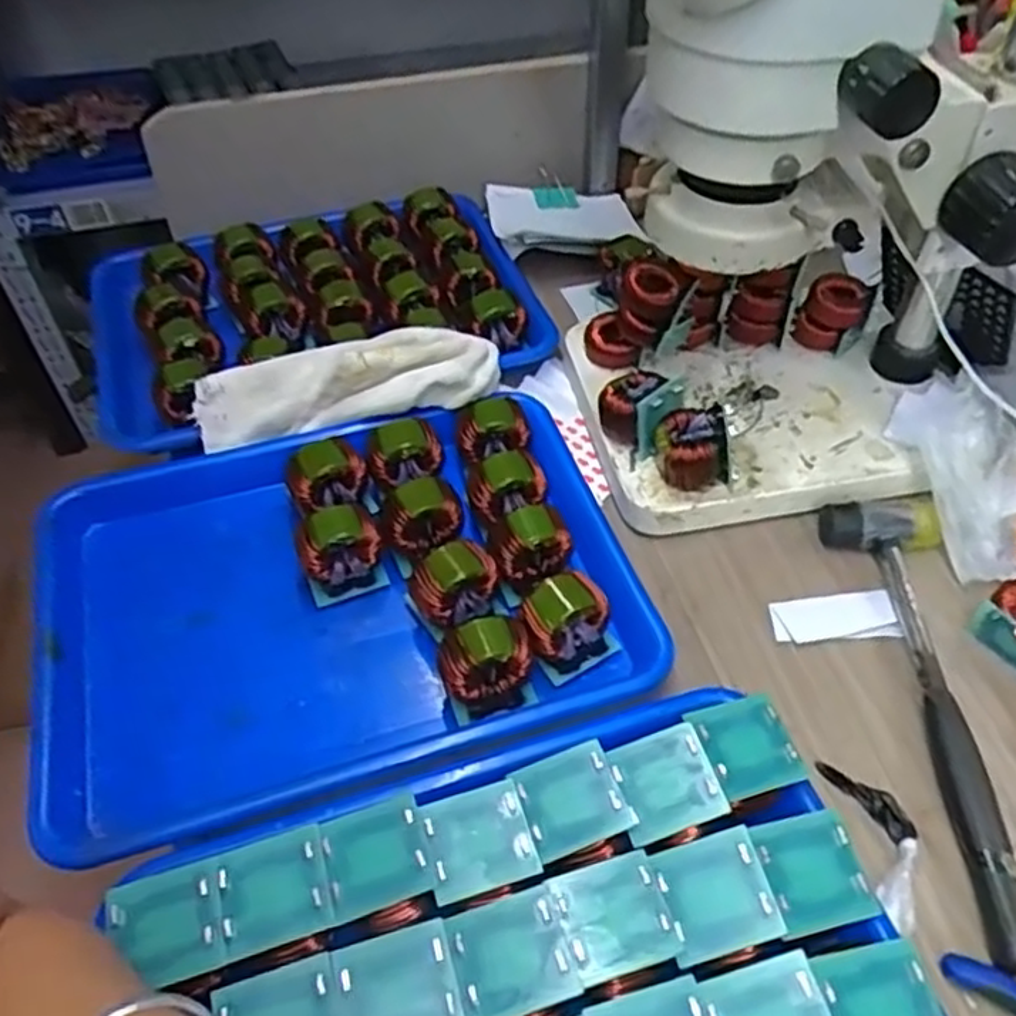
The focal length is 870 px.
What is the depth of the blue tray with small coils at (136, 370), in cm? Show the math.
Endpoints: (95, 381), (531, 284)
Real size: about 34.7 cm
Size in pixels = sqrt((531 - 95)^2 + (381 - 284)^2) = 447 px
Depth = focal length * real size / size in pixels = 870 * 34.7 / 447 = 67.5 cm
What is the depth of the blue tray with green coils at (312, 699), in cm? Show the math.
Endpoints: (28, 798), (661, 616)
Real size: about 38.0 cm
Size in pixels = sqrt((661 - 28)^2 + (798 - 616)^2) = 659 px
Depth = focal length * real size / size in pixels = 870 * 38.0 / 659 = 50.2 cm
